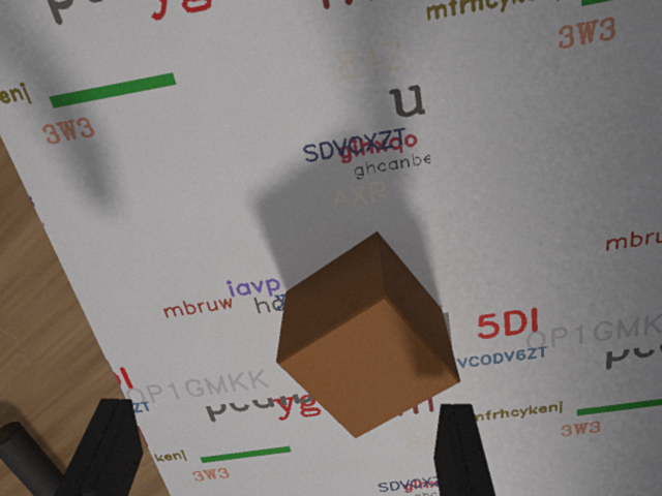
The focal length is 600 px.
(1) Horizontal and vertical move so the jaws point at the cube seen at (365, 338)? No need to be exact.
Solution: Right 16 mm; up 14 mm
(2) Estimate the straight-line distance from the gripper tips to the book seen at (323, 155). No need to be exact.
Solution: 61 mm
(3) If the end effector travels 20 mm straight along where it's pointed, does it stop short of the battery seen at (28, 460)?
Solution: Yep
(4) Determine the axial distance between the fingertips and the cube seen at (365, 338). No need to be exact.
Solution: 13 mm
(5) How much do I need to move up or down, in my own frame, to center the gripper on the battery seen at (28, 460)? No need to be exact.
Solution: Down 60 mm
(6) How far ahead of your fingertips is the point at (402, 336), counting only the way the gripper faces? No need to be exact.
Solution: 13 mm
